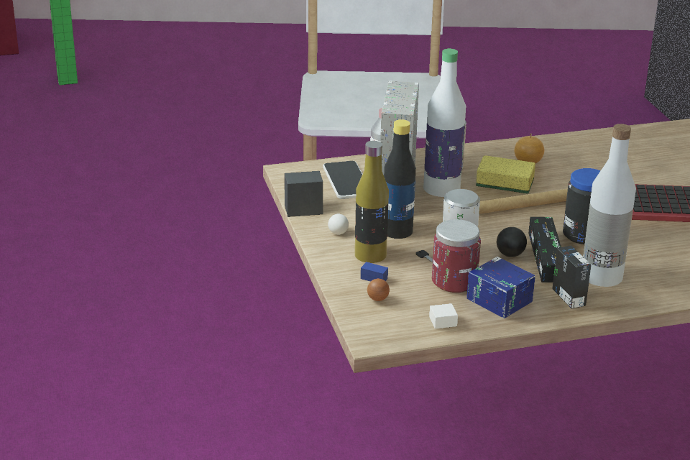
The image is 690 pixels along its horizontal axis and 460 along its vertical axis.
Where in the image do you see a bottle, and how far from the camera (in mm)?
[400, 183], 2420 mm

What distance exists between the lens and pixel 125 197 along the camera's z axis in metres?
4.292

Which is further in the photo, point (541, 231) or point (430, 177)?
point (430, 177)

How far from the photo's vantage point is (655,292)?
7.644ft

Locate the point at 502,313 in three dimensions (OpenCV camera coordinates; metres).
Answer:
(0.273, 0.146, 2.249)

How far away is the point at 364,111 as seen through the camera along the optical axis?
12.533 ft

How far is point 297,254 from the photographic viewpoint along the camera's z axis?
399.3cm

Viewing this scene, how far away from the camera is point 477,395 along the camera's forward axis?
339.3 centimetres

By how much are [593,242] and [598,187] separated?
107 mm

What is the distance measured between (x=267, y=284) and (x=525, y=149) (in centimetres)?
131.9

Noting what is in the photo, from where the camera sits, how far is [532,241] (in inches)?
96.50

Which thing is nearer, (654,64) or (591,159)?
(591,159)

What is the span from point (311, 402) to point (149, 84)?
2.124 m

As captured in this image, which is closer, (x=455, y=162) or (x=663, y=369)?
(x=455, y=162)

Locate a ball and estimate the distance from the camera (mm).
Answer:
(511, 241), 2394 mm

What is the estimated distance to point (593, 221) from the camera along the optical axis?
90.48 inches

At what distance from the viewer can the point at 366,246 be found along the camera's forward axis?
2.385 m

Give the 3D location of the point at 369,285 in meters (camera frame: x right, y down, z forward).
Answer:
(0.044, 0.098, 2.277)

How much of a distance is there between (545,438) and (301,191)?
3.635ft
